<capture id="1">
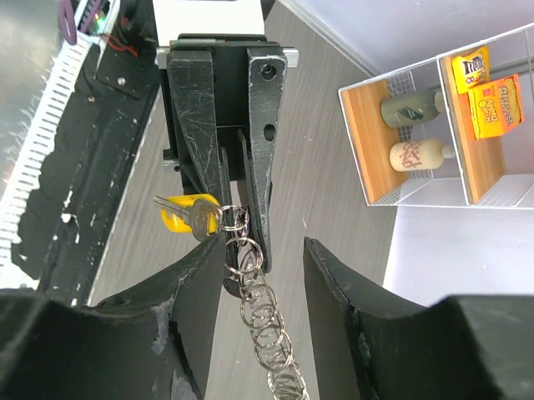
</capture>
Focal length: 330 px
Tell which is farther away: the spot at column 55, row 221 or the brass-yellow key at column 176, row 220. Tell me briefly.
The spot at column 55, row 221 is farther.
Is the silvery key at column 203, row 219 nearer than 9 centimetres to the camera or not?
no
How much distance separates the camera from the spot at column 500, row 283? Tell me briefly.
Roughly 69.0 centimetres from the viewpoint.
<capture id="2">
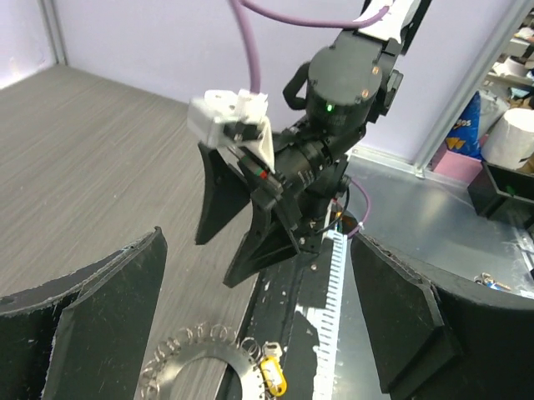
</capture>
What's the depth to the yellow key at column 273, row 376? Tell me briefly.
Roughly 41.2 centimetres from the viewpoint.
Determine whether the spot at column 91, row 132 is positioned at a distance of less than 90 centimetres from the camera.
yes
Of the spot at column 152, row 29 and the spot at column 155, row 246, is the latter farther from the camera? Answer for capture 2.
no
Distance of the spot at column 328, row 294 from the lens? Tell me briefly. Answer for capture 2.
Somewhere near 51.8 centimetres.
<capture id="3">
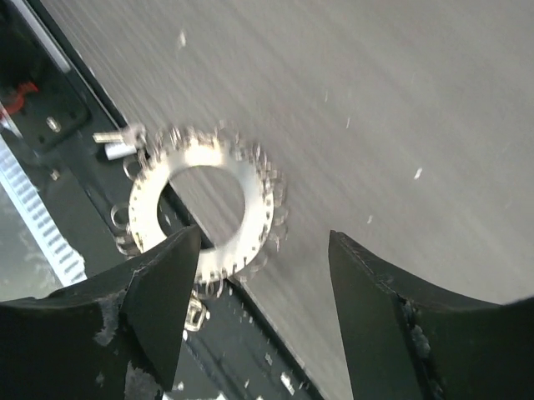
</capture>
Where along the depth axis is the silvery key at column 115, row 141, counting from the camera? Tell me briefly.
Somewhere near 32.8 centimetres.
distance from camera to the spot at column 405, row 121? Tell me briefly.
The depth is 30.8 centimetres.
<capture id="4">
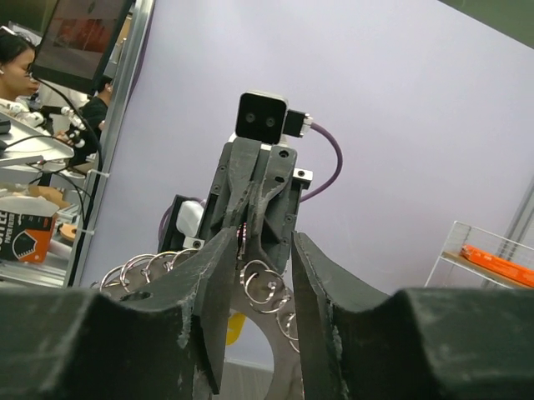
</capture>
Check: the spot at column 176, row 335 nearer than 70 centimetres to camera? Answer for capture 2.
yes
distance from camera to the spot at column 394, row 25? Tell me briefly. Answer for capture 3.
32.7 centimetres.
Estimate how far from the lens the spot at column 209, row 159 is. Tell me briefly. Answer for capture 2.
It's roughly 30.3 centimetres from the lens.
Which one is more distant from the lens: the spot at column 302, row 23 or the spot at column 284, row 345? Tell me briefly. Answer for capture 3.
The spot at column 302, row 23, by depth.
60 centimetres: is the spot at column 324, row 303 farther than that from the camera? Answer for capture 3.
no
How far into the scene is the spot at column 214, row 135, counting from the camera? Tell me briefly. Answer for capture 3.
Approximately 32.3 centimetres.
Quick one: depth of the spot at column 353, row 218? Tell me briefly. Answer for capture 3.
Estimated at 29.7 centimetres.
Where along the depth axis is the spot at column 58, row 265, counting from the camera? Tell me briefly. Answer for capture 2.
That's 46.8 centimetres.
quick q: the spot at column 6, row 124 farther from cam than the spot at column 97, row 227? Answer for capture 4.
no
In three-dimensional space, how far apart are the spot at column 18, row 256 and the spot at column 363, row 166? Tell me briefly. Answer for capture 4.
Straight line: 90.1 centimetres.
